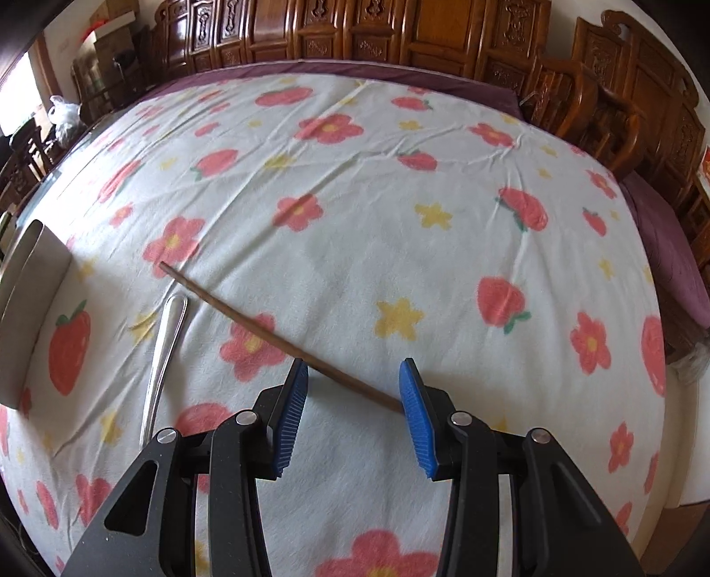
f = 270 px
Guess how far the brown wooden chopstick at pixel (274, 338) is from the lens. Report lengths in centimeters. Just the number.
13.6
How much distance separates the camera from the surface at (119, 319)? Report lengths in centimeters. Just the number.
14.0
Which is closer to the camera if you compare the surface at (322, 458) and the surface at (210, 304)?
surface at (322, 458)
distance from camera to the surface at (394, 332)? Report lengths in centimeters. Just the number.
13.8
